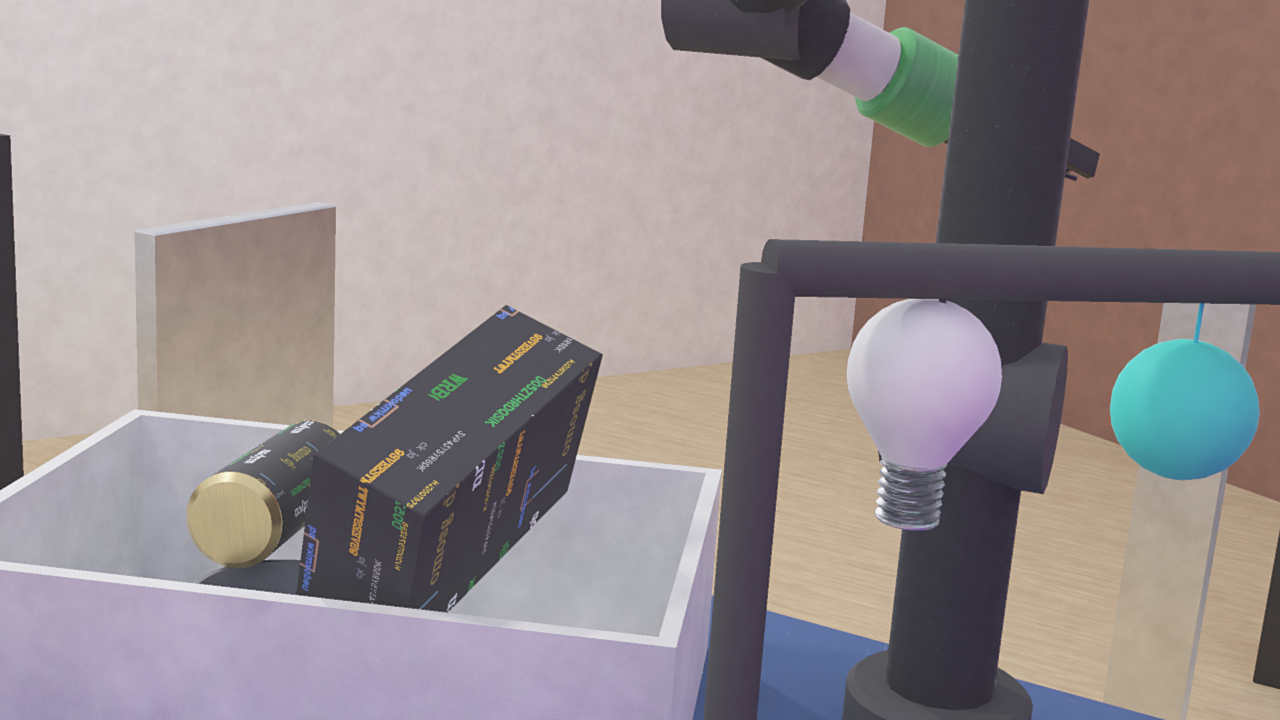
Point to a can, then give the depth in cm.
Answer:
(257,497), 80.8 cm

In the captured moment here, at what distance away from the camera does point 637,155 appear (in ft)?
15.577

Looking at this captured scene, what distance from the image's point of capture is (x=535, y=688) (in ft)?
2.325

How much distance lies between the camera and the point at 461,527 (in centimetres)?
74.7

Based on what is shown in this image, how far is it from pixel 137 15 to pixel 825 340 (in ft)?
8.478

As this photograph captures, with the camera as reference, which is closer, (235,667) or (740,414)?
(740,414)

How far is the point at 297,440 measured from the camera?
888 mm

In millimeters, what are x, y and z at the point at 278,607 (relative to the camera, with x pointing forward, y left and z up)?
(716, 169, -116)

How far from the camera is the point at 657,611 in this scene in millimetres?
963

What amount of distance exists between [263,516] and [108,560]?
0.196m

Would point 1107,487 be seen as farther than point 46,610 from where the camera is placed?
Yes

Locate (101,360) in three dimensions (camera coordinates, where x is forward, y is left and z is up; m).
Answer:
(3.976, 1.397, -0.001)

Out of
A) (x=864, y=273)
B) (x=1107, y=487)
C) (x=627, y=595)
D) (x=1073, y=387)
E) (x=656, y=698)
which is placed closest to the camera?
(x=864, y=273)

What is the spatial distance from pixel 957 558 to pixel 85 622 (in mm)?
442

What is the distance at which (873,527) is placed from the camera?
12.132ft

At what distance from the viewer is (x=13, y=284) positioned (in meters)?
1.361

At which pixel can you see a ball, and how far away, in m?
(1184, 409), 0.592 m

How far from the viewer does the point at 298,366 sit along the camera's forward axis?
10.927 ft

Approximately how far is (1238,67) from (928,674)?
366.3cm
